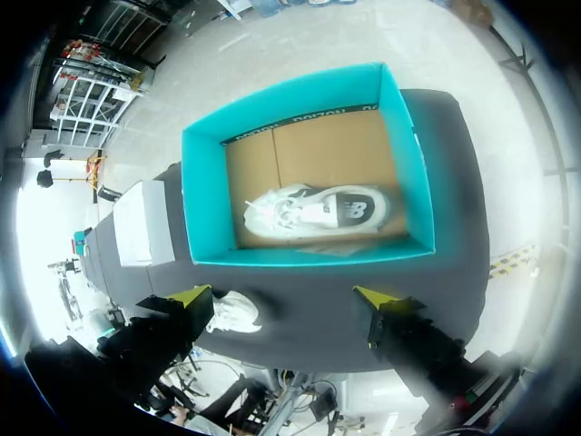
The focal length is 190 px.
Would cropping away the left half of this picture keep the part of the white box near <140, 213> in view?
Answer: no
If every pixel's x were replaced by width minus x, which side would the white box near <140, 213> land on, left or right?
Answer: right
